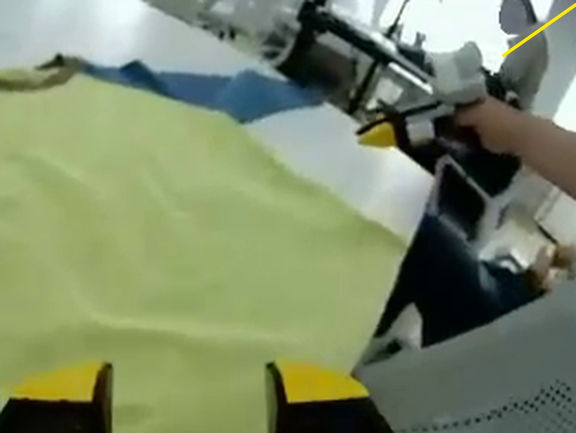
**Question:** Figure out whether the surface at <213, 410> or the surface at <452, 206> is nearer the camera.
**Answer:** the surface at <213, 410>

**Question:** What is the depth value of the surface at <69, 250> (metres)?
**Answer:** 0.206 m

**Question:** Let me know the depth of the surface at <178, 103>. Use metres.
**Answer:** 0.415 m

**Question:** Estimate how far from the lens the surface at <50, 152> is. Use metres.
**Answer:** 0.257 m

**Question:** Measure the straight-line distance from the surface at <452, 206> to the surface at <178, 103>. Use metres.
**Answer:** 1.465 m

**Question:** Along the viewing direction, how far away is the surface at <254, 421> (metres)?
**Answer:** 0.187 m

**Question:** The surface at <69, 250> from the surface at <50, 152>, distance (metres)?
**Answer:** 0.101 m

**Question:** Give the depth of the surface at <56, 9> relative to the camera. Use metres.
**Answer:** 0.525 m

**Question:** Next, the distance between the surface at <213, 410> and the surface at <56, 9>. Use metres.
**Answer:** 0.684 m

